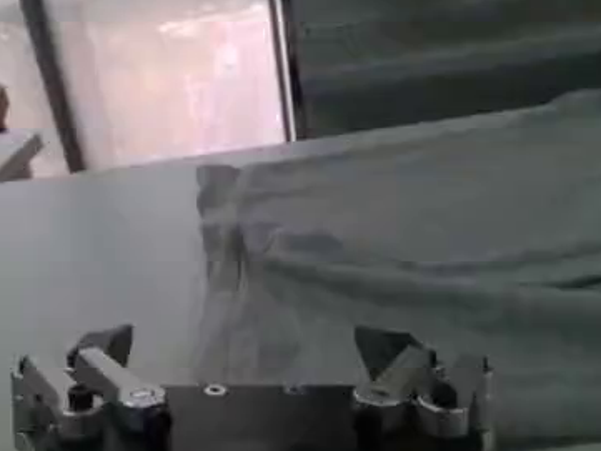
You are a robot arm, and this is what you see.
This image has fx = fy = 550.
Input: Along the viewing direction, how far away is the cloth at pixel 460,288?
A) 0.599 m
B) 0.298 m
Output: B
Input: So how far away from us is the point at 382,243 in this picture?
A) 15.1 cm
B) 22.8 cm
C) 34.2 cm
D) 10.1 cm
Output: C
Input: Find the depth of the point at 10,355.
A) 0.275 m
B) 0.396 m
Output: A
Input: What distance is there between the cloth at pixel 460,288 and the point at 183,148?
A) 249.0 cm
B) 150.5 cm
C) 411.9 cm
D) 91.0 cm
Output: B
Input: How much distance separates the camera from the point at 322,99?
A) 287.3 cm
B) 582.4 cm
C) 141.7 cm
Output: C
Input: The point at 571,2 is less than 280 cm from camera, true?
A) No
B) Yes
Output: B
